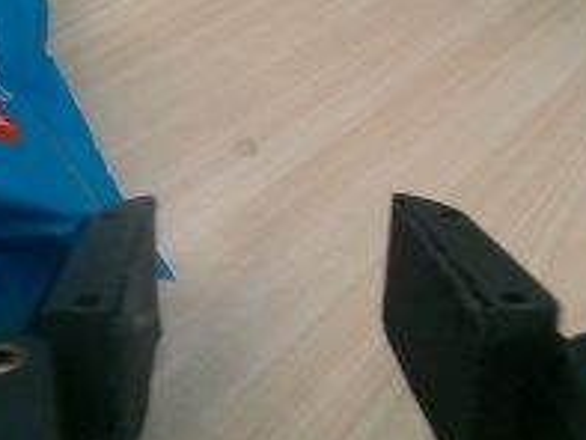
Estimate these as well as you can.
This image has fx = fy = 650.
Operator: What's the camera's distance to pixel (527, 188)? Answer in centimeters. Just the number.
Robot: 18.4
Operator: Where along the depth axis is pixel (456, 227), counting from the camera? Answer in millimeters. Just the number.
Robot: 93
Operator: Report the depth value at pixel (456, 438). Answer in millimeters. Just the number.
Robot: 81
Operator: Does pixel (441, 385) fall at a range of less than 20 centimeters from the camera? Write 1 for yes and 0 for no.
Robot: 1
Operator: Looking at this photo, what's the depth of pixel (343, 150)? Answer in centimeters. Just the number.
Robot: 17.3
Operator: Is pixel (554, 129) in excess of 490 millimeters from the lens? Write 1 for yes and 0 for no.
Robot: 0
